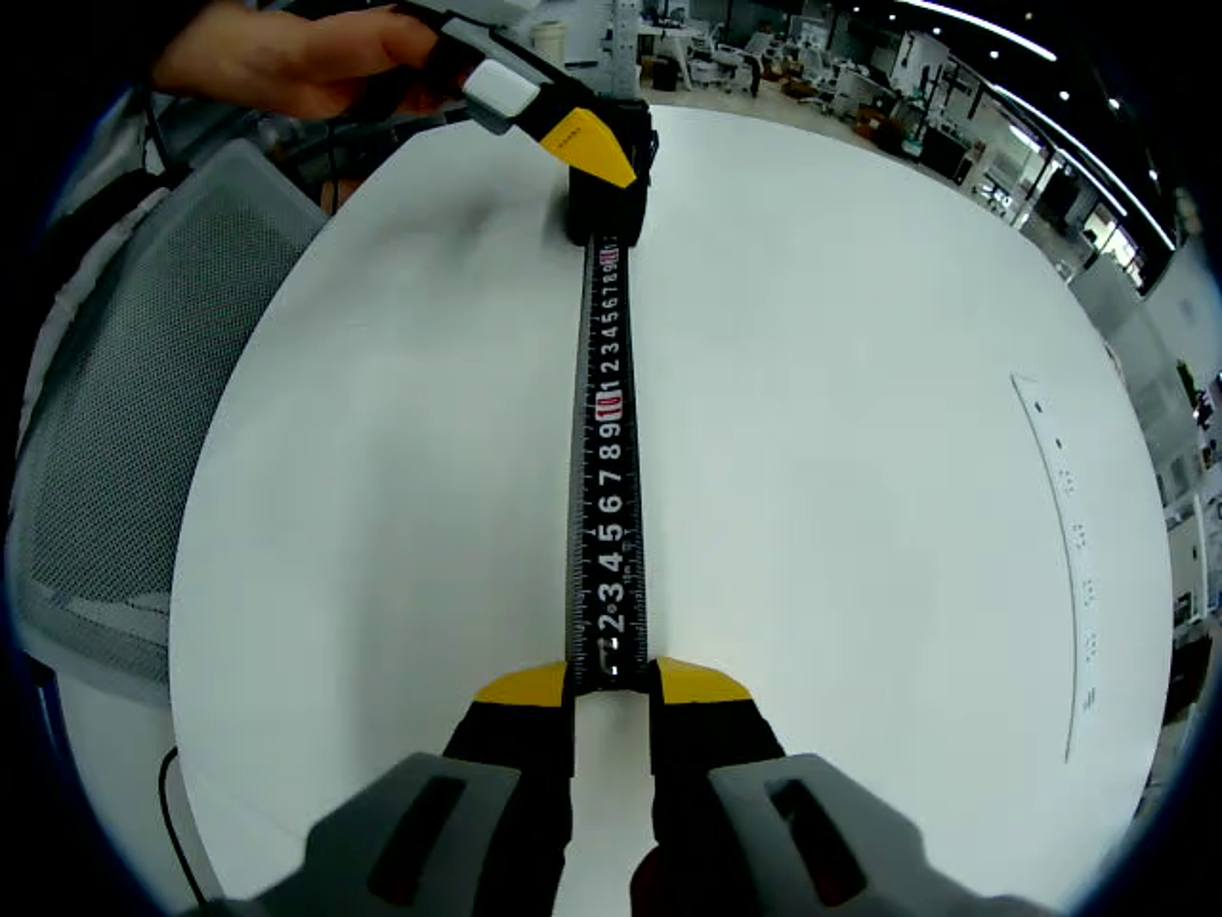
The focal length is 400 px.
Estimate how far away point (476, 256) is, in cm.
21.2
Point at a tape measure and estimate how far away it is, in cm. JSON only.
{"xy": [608, 640], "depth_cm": 11.3}
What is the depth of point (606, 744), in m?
0.12
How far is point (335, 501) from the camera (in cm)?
14.8
